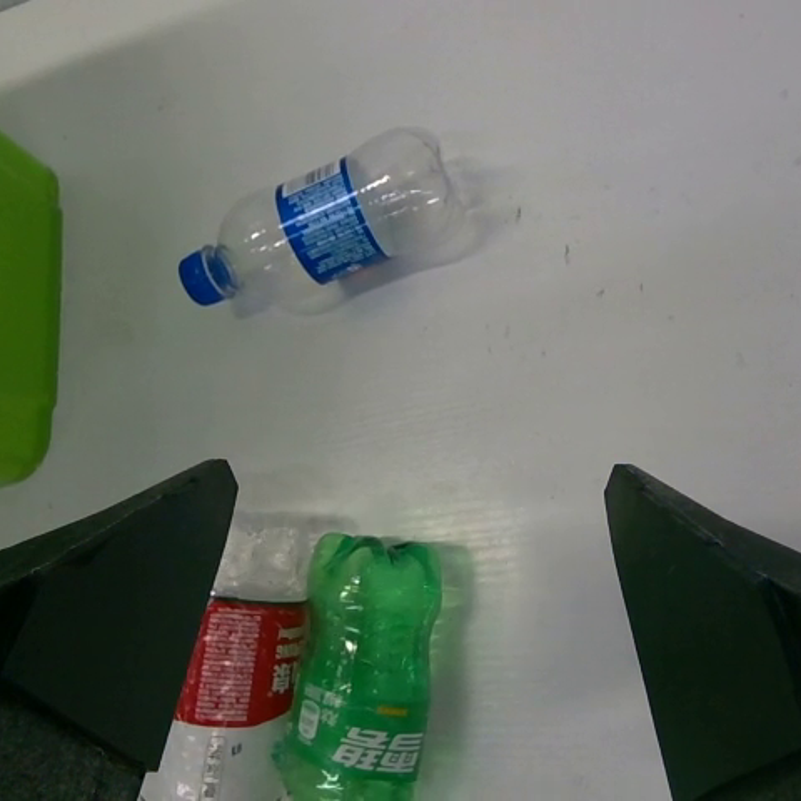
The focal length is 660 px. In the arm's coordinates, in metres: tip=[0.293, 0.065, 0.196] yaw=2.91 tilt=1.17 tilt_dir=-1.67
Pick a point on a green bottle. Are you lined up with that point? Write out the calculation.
Green bottle: at (351, 746)
Spot straight below the gripper: (545, 534)
Offset right in the image ≈ -0.071 m
Offset up in the image ≈ -0.086 m
Image right, in the arm's axes = (cos(yaw), sin(yaw)) = (cos(2.91), sin(2.91)) = (-0.973, 0.230)
Image up, in the arm's axes = (-sin(yaw), cos(yaw)) = (-0.230, -0.973)
Move = offset right × image right + offset up × image up = -0.071 × (-0.973, 0.230) + (-0.086) × (-0.230, -0.973) = (0.089, 0.067) m
New position = tip + move = (0.293, 0.065) + (0.089, 0.067) = (0.382, 0.132) m
Length of the move = √(0.089² + 0.067²) = 0.111 m
Lined up (within 0.02 m)? 0.111 ≥ 0.02, so no
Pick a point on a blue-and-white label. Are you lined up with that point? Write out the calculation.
Blue-and-white label: at (324, 226)
Spot straight below the gripper: (545, 534)
Offset right in the image ≈ -0.094 m
Offset up in the image ≈ 0.148 m
Image right, in the arm's axes = (cos(yaw), sin(yaw)) = (cos(2.91), sin(2.91)) = (-0.973, 0.230)
Image up, in the arm's axes = (-sin(yaw), cos(yaw)) = (-0.230, -0.973)
Move = offset right × image right + offset up × image up = -0.094 × (-0.973, 0.230) + 0.148 × (-0.230, -0.973) = (0.057, -0.166) m
New position = tip + move = (0.293, 0.065) + (0.057, -0.166) = (0.350, -0.101) m
Length of the move = √(0.057² + (-0.166)²) = 0.176 m
Lined up (within 0.02 m)? 0.176 ≥ 0.02, so no
